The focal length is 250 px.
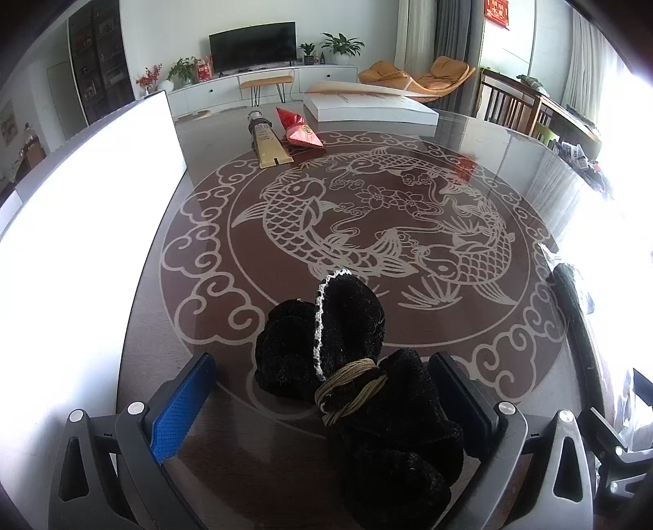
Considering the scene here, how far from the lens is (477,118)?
161.1cm

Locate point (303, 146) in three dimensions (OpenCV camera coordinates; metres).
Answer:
(-0.018, -0.153, 0.252)

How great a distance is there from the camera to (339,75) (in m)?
1.94

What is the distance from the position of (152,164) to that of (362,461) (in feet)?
0.80

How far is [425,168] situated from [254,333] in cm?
22.9

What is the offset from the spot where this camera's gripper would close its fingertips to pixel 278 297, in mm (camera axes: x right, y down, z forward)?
(-23, -27, 7)

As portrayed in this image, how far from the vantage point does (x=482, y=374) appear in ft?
0.35

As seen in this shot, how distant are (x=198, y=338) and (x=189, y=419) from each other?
0.05m

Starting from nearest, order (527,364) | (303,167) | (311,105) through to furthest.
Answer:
(527,364) → (303,167) → (311,105)

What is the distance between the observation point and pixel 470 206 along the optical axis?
0.19 meters

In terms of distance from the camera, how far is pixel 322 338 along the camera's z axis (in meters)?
0.08

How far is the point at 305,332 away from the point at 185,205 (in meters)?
0.18

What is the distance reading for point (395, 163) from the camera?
23.0 cm

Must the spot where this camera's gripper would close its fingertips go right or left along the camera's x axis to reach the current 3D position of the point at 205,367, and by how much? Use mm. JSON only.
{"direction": "left", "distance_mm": 50}

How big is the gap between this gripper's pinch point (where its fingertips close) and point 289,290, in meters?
0.04

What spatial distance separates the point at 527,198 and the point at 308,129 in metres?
0.27

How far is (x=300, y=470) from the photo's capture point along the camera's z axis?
3.37 inches

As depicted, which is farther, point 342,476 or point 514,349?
point 514,349

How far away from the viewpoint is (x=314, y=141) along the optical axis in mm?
237

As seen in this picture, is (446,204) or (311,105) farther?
(311,105)

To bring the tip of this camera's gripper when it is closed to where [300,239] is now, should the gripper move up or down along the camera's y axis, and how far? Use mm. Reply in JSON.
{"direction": "up", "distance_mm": 63}

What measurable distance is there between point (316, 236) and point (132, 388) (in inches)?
5.89

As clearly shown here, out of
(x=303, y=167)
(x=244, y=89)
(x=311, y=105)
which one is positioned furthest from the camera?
(x=244, y=89)

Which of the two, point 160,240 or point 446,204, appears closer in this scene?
point 160,240

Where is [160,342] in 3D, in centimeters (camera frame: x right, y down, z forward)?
(-9.1, 3.4, 12.0)

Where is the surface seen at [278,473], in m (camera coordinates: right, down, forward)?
(-0.018, 0.082, 0.085)

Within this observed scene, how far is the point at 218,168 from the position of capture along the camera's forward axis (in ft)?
0.76
